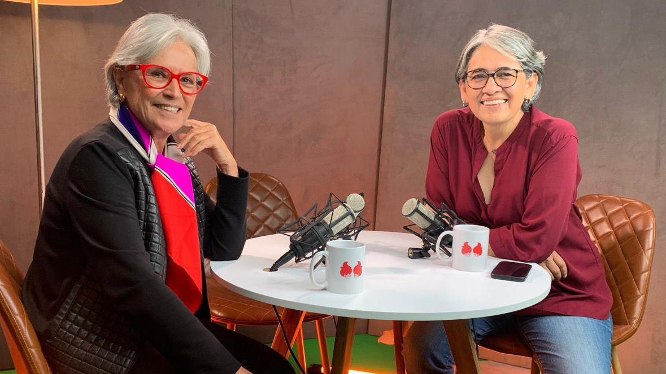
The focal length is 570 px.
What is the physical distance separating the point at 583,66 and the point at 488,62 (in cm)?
122

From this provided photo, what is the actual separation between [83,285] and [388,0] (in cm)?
258

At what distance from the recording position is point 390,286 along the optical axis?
4.81 feet

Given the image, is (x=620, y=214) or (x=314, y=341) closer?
(x=620, y=214)

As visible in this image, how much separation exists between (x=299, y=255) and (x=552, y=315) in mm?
848

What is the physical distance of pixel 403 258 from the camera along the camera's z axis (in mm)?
1801

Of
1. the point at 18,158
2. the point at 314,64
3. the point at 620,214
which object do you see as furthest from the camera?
the point at 314,64

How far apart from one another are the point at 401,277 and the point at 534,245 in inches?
20.0

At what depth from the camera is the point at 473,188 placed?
206 centimetres

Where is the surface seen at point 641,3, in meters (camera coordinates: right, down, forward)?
(1.48, -0.88, 2.75)

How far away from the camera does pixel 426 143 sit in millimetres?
3344

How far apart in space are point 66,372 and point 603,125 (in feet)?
8.69

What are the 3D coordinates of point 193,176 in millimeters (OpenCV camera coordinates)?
(-423, -33, 1738)

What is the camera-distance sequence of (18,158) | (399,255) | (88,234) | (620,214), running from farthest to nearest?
(18,158) → (620,214) → (399,255) → (88,234)

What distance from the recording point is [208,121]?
308cm

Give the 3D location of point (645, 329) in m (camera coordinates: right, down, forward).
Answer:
(1.58, 0.73, 2.91)

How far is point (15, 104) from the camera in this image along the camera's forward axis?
2688mm

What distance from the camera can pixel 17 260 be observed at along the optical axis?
283cm

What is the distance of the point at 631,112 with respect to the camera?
9.25 feet

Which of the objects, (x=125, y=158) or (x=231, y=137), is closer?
(x=125, y=158)

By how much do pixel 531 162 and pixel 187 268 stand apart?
1.17 metres

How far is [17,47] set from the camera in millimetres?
2645

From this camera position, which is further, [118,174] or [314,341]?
[314,341]
